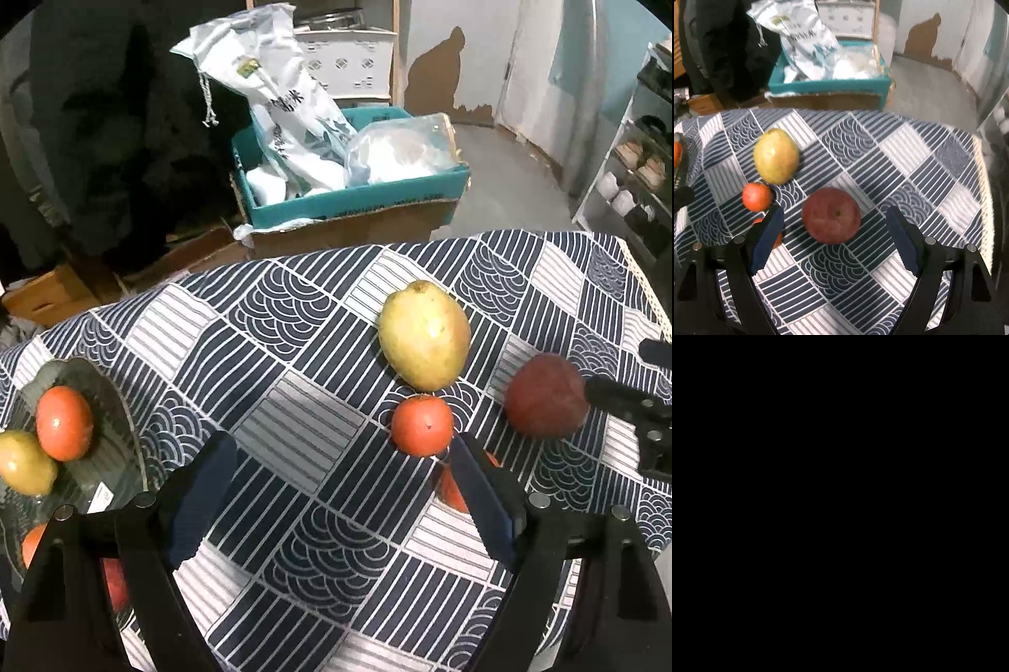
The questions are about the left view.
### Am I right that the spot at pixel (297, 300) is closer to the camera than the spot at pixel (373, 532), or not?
no

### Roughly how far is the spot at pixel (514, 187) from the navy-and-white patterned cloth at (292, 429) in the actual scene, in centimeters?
132.0 cm

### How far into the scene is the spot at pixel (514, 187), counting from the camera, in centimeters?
105.1 cm

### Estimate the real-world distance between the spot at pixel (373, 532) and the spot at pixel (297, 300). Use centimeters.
19.9 cm

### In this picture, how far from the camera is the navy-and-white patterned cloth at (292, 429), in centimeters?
22.3 cm

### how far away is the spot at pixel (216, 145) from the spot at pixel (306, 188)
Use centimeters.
17.5 cm

